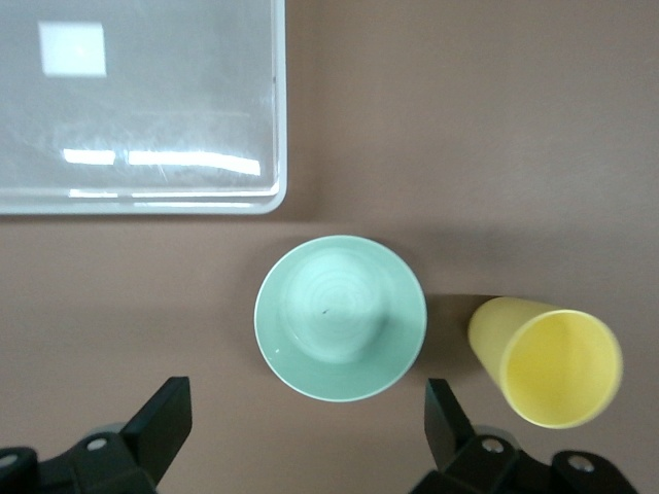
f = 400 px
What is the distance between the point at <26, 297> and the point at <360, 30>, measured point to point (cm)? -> 33.1 centimetres
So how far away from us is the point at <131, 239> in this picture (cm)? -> 30.8 centimetres
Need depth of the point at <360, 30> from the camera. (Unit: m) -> 0.296 metres
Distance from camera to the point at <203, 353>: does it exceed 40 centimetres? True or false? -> false
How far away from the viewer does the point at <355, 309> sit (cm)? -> 32.1 centimetres
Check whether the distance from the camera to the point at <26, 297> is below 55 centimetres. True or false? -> true
